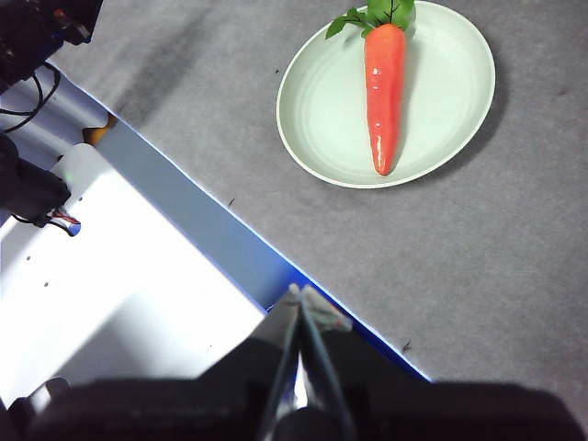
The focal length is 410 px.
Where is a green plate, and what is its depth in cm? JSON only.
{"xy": [450, 63], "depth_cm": 38.5}
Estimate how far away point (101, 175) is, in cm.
50.0
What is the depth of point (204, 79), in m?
0.492
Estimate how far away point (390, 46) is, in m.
0.373
